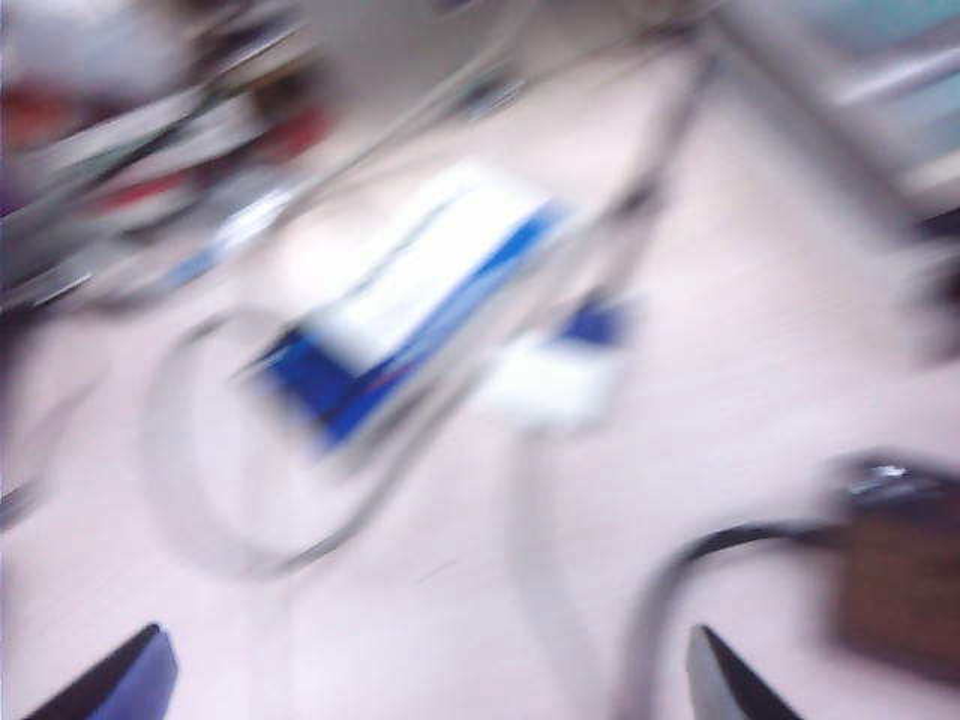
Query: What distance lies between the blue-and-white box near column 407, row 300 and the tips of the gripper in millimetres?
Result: 302
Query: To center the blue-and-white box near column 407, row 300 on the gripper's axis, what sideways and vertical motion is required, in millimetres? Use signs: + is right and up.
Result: -42, -77
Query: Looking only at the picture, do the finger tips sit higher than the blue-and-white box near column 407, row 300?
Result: no
